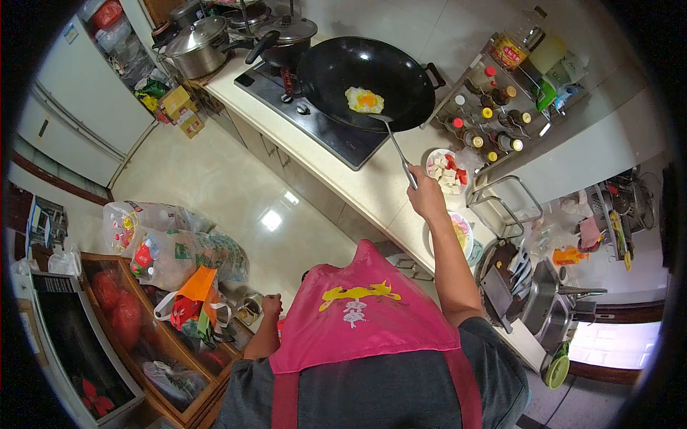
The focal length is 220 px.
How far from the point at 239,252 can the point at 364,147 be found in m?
1.060

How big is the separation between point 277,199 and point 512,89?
1519 mm

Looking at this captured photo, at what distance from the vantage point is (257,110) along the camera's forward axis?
2.485 ft

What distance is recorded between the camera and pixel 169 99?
117.1cm

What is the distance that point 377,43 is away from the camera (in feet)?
2.152

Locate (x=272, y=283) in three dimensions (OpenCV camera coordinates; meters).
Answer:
(-0.491, 0.448, 1.410)

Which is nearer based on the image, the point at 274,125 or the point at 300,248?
the point at 274,125

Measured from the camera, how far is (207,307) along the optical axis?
0.738 meters

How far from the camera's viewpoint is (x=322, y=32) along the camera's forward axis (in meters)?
0.767

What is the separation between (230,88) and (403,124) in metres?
0.767

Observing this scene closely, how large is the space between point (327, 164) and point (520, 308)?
1036mm

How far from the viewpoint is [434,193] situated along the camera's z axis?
0.436 metres

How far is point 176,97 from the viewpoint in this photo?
1194 mm

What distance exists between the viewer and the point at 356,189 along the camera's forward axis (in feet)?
2.385

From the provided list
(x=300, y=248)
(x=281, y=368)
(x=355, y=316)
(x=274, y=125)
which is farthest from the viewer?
(x=300, y=248)

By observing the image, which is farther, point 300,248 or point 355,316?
point 300,248

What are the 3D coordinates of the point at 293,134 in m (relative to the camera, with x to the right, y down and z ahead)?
(-0.181, -0.307, 0.746)

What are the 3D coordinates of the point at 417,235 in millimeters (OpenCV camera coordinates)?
(252, 57, 725)

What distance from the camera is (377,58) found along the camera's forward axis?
2.227 feet

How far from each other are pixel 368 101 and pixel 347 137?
0.521ft

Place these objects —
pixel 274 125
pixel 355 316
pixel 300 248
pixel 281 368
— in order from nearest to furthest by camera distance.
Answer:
pixel 281 368 → pixel 355 316 → pixel 274 125 → pixel 300 248

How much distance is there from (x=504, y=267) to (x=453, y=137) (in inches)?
23.18
